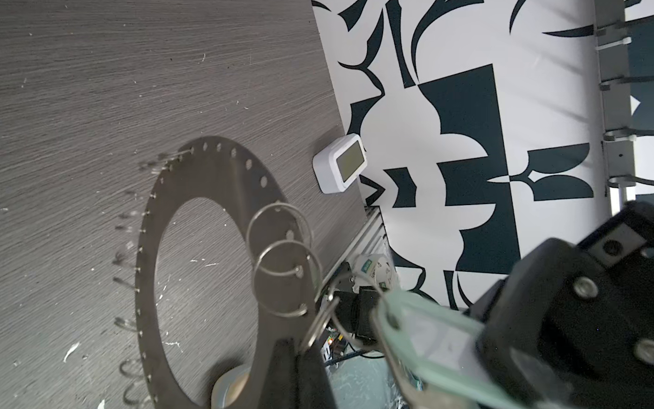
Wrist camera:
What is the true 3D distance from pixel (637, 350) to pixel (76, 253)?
14.1 inches
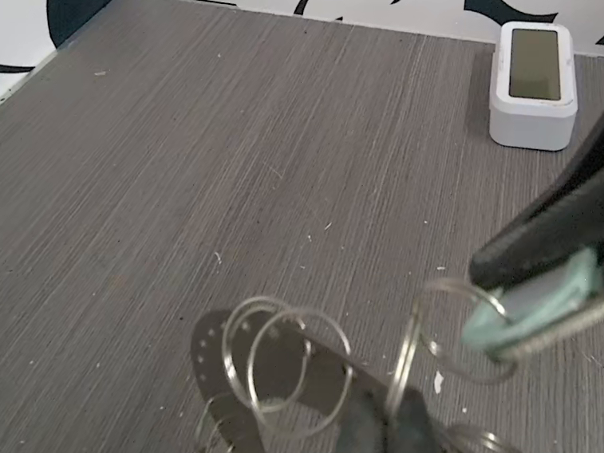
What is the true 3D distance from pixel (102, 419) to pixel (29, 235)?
7.0 inches
